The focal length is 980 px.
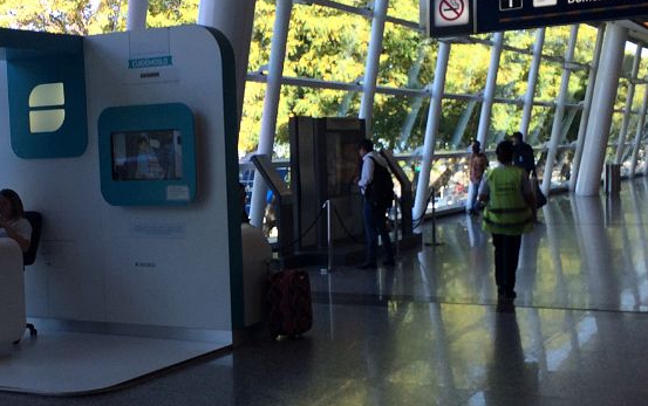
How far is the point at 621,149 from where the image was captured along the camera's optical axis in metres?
32.6

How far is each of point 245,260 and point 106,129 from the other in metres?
1.58

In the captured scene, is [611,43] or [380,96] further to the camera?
[611,43]

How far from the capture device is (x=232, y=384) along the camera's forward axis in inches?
248

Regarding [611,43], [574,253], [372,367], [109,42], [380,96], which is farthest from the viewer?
[611,43]

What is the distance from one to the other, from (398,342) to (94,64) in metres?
3.33

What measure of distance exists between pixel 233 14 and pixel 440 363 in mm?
5174

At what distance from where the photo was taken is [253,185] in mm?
12729

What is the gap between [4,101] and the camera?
27.8ft

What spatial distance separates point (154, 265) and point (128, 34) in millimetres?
1876

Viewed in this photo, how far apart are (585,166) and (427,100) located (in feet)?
29.4

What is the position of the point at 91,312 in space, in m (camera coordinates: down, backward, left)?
(0.93, -8.18, 1.95)

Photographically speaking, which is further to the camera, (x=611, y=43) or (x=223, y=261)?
(x=611, y=43)

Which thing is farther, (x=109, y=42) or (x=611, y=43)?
(x=611, y=43)

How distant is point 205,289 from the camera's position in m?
7.61

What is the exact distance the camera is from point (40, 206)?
8.32 metres

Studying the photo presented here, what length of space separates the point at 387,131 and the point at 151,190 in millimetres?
9494

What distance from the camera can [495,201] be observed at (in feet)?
29.9

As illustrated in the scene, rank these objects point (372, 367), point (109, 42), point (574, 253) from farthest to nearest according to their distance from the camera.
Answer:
point (574, 253) → point (109, 42) → point (372, 367)

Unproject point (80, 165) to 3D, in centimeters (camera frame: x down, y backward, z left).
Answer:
(-31, -813, 205)

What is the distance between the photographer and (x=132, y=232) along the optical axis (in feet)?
25.9

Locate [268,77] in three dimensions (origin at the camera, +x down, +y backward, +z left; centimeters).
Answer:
(-165, -1279, 72)

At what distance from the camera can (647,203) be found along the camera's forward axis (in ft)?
71.1
